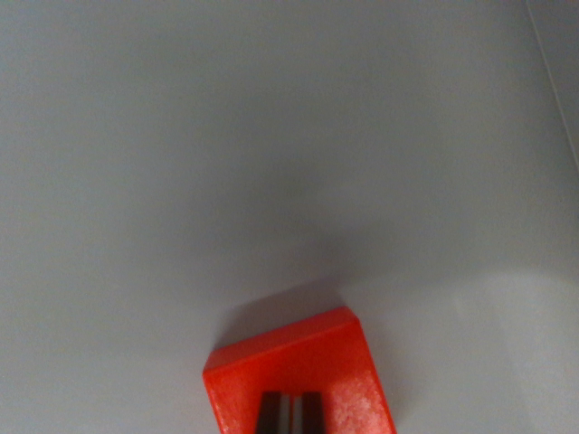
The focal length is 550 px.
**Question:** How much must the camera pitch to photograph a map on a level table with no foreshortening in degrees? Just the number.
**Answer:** 4

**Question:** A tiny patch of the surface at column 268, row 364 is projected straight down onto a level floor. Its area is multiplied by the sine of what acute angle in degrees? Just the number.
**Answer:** 83

